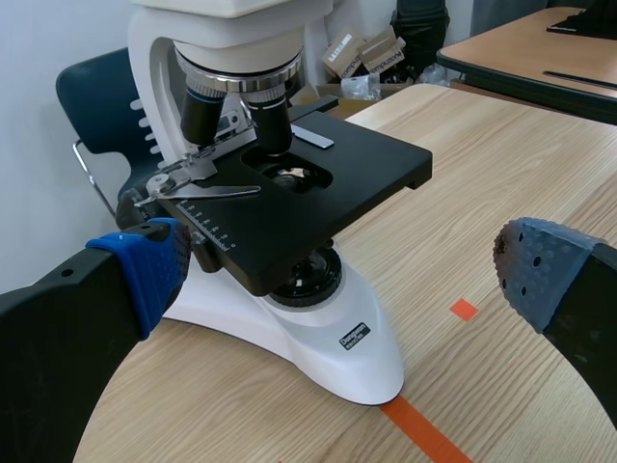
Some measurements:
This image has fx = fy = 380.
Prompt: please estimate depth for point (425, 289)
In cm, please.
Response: about 37.4 cm

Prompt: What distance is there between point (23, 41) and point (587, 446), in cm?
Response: about 128.7 cm

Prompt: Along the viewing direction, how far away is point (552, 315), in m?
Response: about 0.088 m

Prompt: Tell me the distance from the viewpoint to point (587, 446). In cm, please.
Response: about 25.7 cm

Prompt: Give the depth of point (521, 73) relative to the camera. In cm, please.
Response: about 69.7 cm

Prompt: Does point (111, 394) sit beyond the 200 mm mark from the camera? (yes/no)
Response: yes

